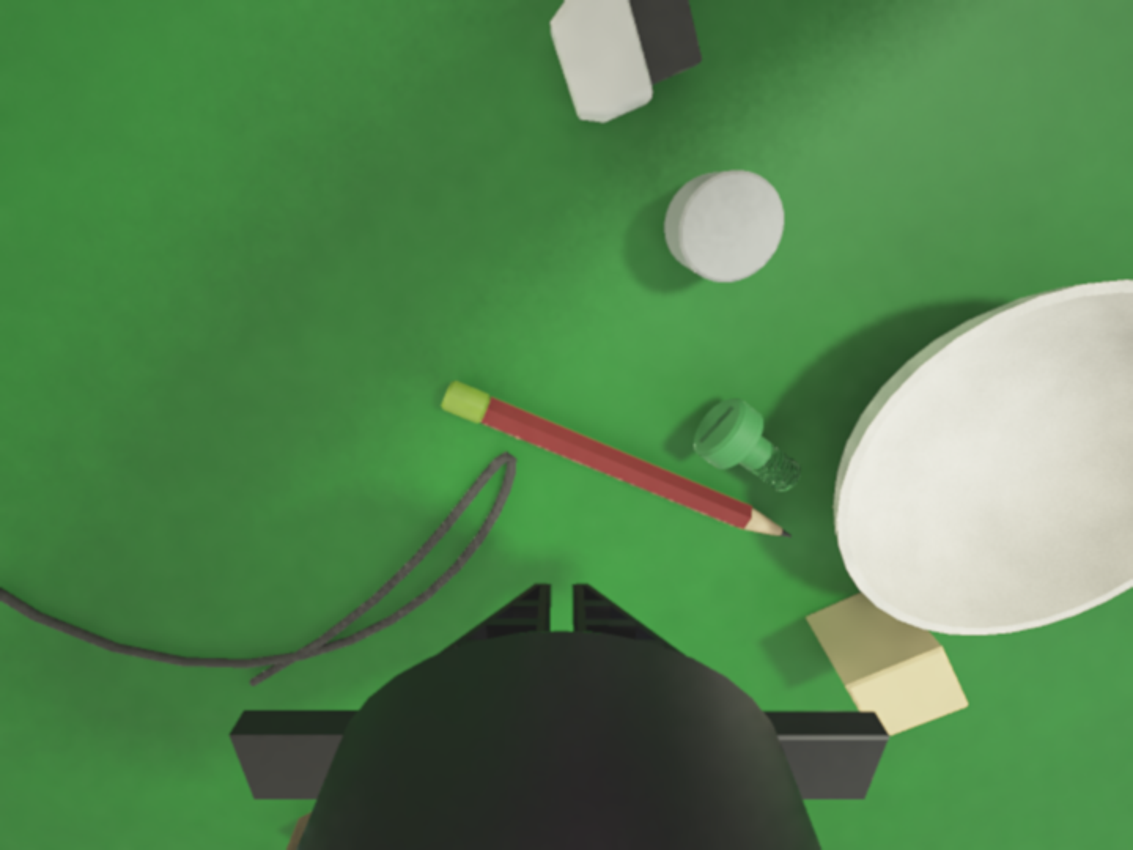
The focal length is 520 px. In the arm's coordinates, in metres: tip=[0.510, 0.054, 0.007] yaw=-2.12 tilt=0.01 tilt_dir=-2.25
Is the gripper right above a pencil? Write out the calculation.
Pencil: pixel (603, 458)
Going straight down, the gripper lands at: (560, 489)
Gap right in the picture ~ 0.015 m
Gap up in the picture ~ 0.018 m
Picture right, in the arm's axes = (cos(yaw), sin(yaw)) = (cos(-2.12), sin(-2.12)) = (-0.522, -0.853)
Picture up, in the arm's axes = (-sin(yaw), cos(yaw)) = (0.853, -0.522)
Move = gap right * picture right + gap up * picture up = 0.015 * (-0.522, -0.853) + 0.018 * (0.853, -0.522) = (0.008, -0.022) m
Goal = tip + move = (0.510, 0.054) + (0.008, -0.022) = (0.518, 0.032) m
Distance to move = sqrt(0.008**2 + (-0.022)**2) = 0.023 m
Lined up (within 0.02 m)? 0.023 >= 0.02, so no
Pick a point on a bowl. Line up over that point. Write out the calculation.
Bowl: pixel (1000, 469)
Going straight down, the gripper lands at: (560, 489)
Gap right in the picture ~ 0.159 m
Gap up in the picture ~ 0.010 m
Picture right, in the arm's axes = (cos(yaw), sin(yaw)) = (cos(-2.12), sin(-2.12)) = (-0.522, -0.853)
Picture up, in the arm's axes = (-sin(yaw), cos(yaw)) = (0.853, -0.522)
Move = gap right * picture right + gap up * picture up = 0.159 * (-0.522, -0.853) + 0.010 * (0.853, -0.522) = (-0.074, -0.141) m
Goal = tip + move = (0.510, 0.054) + (-0.074, -0.141) = (0.436, -0.087) m
Distance to move = sqrt((-0.074)**2 + (-0.141)**2) = 0.159 m
Already lined up (within 0.02 m)? 0.159 >= 0.02, so no
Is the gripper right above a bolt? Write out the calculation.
Bolt: pixel (740, 439)
Going straight down, the gripper lands at: (560, 489)
Gap right in the picture ~ 0.056 m
Gap up in the picture ~ 0.032 m
Picture right, in the arm's axes = (cos(yaw), sin(yaw)) = (cos(-2.12), sin(-2.12)) = (-0.522, -0.853)
Picture up, in the arm's axes = (-sin(yaw), cos(yaw)) = (0.853, -0.522)
Move = gap right * picture right + gap up * picture up = 0.056 * (-0.522, -0.853) + 0.032 * (0.853, -0.522) = (-0.002, -0.064) m
Goal = tip + move = (0.510, 0.054) + (-0.002, -0.064) = (0.508, -0.010) m
Distance to move = sqrt((-0.002)**2 + (-0.064)**2) = 0.064 m
Lined up (within 0.02 m)? 0.064 >= 0.02, so no
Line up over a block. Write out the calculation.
Block: pixel (888, 663)
Going straight down, the gripper lands at: (560, 489)
Gap right in the picture ~ 0.118 m
Gap up in the picture ~ -0.053 m
Picture right, in the arm's axes = (cos(yaw), sin(yaw)) = (cos(-2.12), sin(-2.12)) = (-0.522, -0.853)
Picture up, in the arm's axes = (-sin(yaw), cos(yaw)) = (0.853, -0.522)
Move = gap right * picture right + gap up * picture up = 0.118 * (-0.522, -0.853) + (-0.053) * (0.853, -0.522) = (-0.107, -0.073) m
Goal = tip + move = (0.510, 0.054) + (-0.107, -0.073) = (0.403, -0.019) m
Distance to move = sqrt((-0.107)**2 + (-0.073)**2) = 0.130 m
Already lined up (within 0.02 m)? 0.130 >= 0.02, so no
